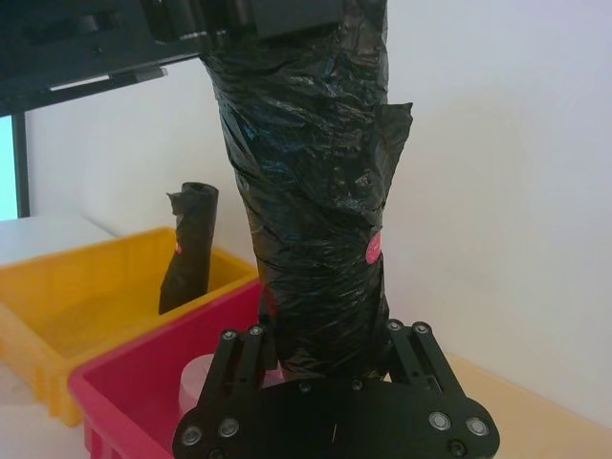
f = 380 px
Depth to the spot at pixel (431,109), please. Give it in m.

Roughly 0.318 metres from the viewpoint.

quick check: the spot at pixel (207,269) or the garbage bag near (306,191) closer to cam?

The garbage bag near (306,191) is closer to the camera.

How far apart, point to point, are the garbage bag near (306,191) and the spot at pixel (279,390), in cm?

Estimated: 6.2 centimetres.

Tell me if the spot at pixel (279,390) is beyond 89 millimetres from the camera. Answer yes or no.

Yes.

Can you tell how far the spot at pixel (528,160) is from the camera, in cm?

The depth is 28.8 centimetres.

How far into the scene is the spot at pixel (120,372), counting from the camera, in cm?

Approximately 29.4 centimetres.

